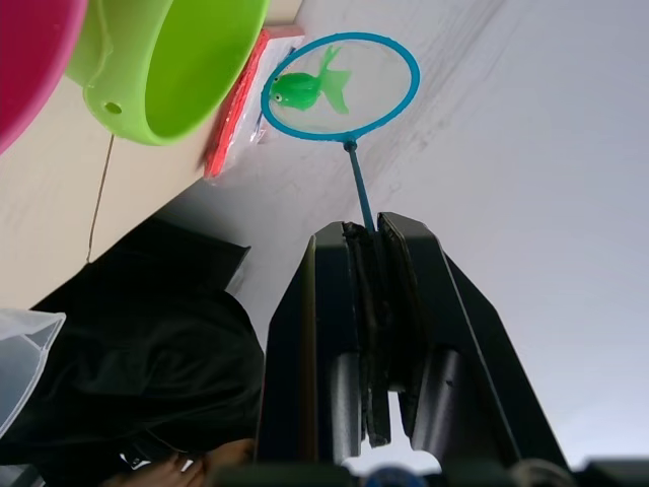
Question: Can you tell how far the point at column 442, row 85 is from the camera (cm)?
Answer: 65.6

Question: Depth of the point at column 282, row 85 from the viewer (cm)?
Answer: 17.5

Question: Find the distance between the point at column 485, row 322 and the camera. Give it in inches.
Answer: 2.5

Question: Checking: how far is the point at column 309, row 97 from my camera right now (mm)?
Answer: 182

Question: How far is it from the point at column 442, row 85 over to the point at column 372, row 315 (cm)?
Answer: 67.5

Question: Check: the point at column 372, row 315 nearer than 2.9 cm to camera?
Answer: no

